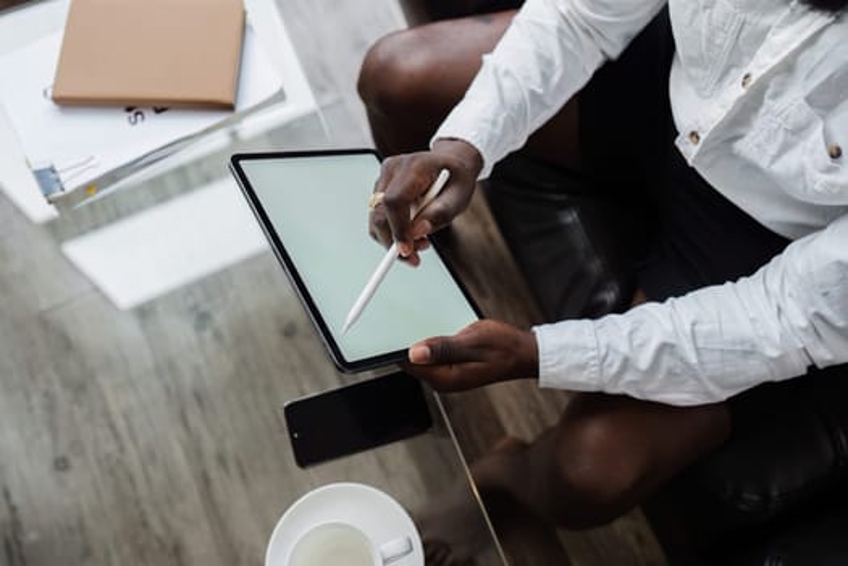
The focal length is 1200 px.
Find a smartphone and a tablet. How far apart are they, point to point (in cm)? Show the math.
Smartphone: pixel (356, 418), depth ~ 121.5 cm
Tablet: pixel (346, 256), depth ~ 118.6 cm
Gap across the image ~ 16.4 cm
Depth gap = 121.5 - 118.6 = 2.9 cm
Distance = sqrt(gap across the image**2 + depth gap**2) = sqrt(16.4**2 + 2.9**2) = 16.7 cm
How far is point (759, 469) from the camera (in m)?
1.206
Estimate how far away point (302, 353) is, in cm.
125.5
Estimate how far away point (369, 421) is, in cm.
121.3
